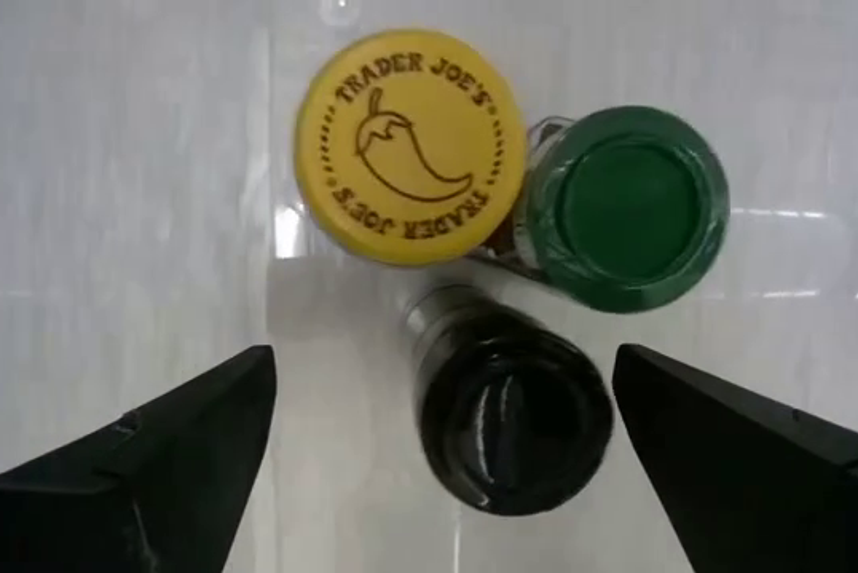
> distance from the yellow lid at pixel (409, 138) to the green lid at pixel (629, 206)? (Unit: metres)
approximately 0.049m
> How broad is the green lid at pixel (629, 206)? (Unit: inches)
approximately 1.7in
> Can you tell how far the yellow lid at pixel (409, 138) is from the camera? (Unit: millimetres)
approximately 107mm
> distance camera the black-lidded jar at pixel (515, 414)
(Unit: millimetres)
approximately 115mm
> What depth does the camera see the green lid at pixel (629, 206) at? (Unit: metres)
approximately 0.111m
